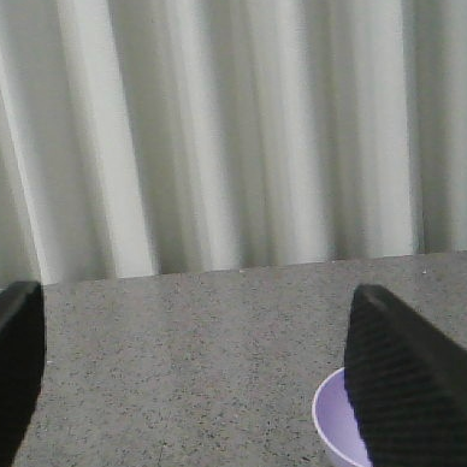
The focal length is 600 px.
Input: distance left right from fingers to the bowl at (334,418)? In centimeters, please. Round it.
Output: Right: 11 centimeters
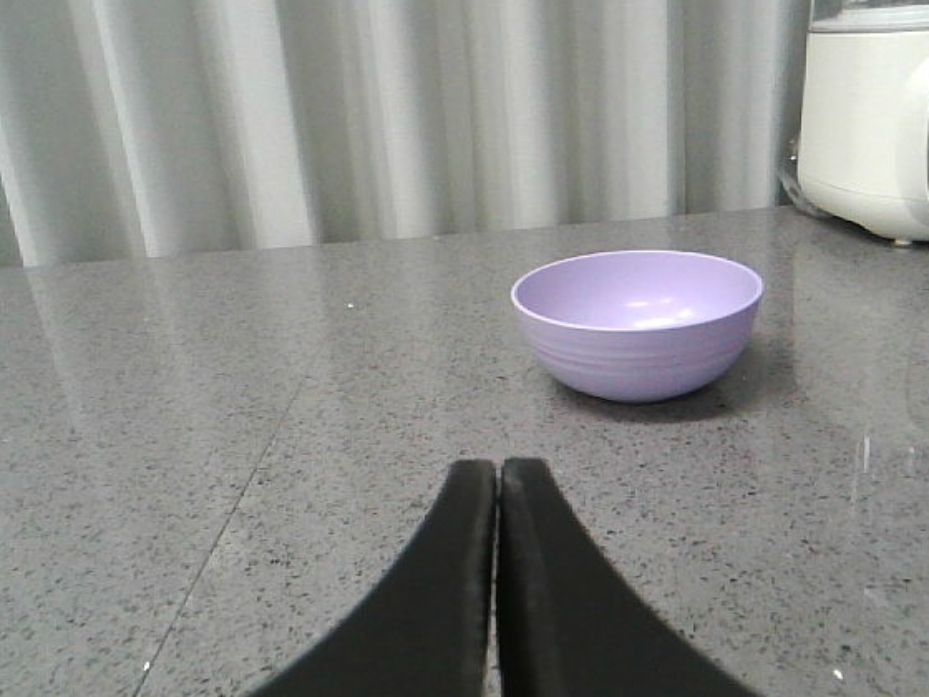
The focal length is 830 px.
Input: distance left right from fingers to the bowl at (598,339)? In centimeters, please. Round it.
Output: Right: 5 centimeters
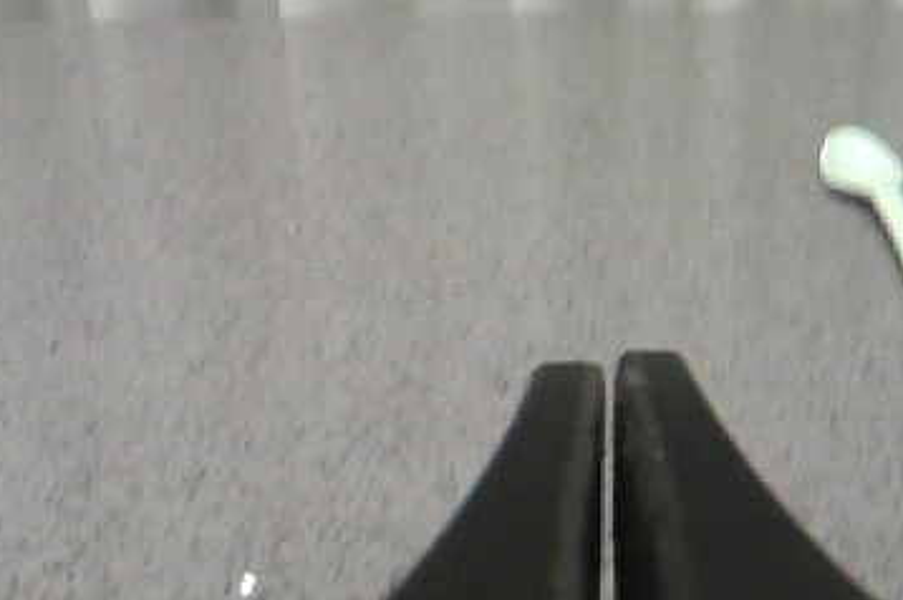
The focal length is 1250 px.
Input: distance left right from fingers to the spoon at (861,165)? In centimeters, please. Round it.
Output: Right: 11 centimeters
